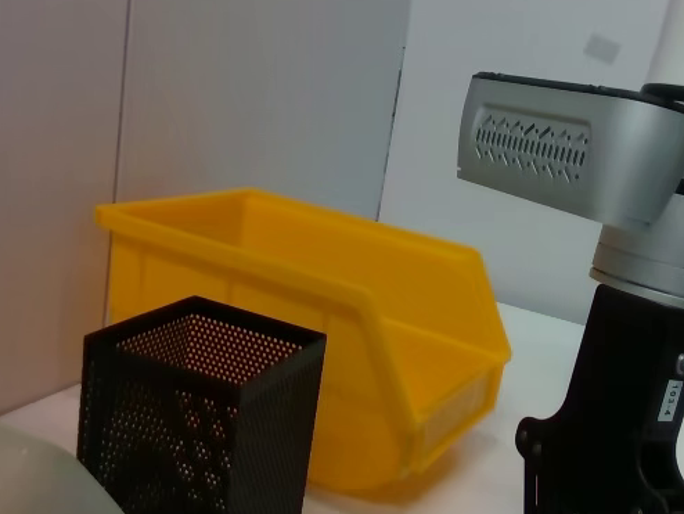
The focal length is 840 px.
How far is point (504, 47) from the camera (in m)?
0.823
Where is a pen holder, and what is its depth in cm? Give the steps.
Pixel: (194, 446)
Edge pixels: (77, 431), (311, 447)
Span in the image = sqrt((311 - 77)^2 + (447 - 431)^2) = 235 px
True span ≈ 9.7 cm
Distance from the camera = focal length * true span / span in the image = 840 * 9.7 / 235 = 34.7 cm
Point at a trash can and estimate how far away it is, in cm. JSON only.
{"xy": [274, 442], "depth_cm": 34.5}
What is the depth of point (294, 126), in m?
0.693
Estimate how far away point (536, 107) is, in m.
0.308
